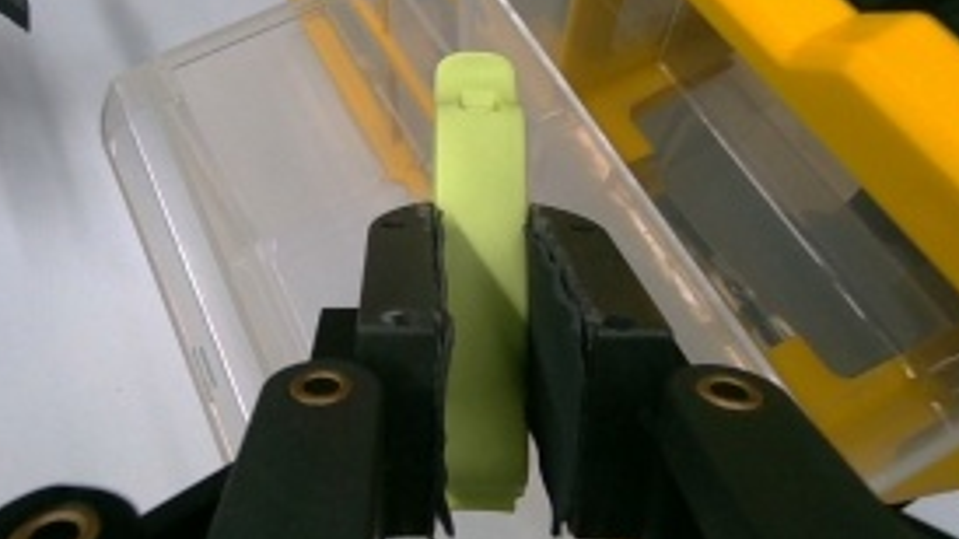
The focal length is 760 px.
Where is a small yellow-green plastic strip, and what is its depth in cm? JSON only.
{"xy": [481, 117], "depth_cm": 9.3}
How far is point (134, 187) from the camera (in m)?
0.131
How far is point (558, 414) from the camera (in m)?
0.075
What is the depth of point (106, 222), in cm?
45.8
